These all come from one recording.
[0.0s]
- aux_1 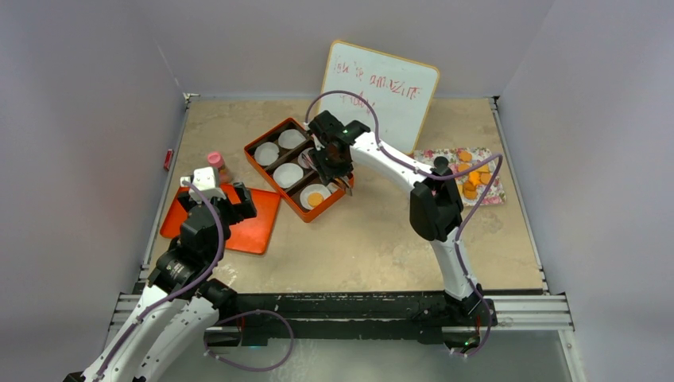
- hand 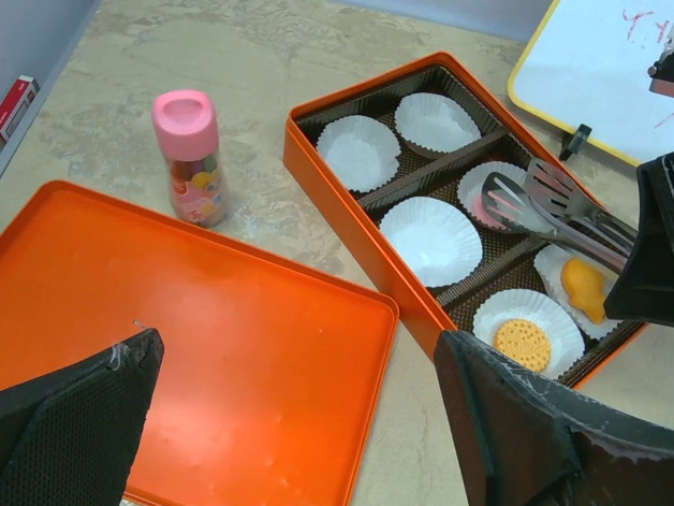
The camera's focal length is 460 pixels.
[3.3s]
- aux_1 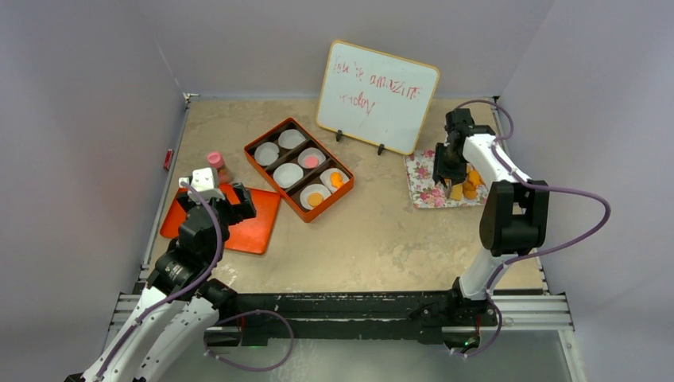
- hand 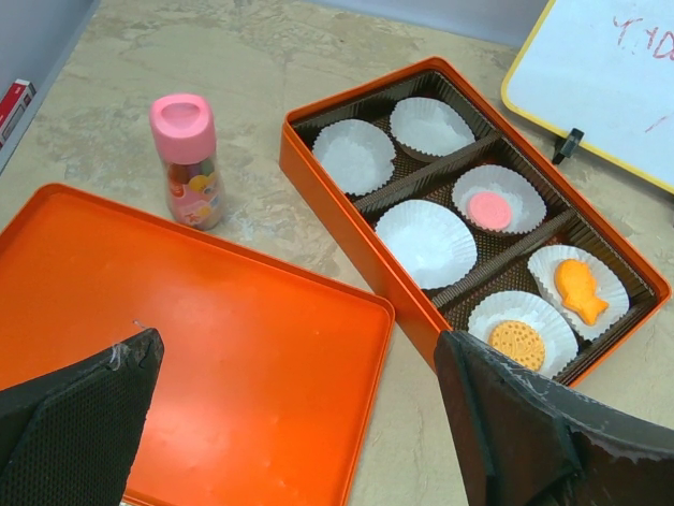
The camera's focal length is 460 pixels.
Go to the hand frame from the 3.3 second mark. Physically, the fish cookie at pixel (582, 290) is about 6.1 cm in length.
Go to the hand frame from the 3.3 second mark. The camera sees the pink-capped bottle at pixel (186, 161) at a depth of 32.4 cm.
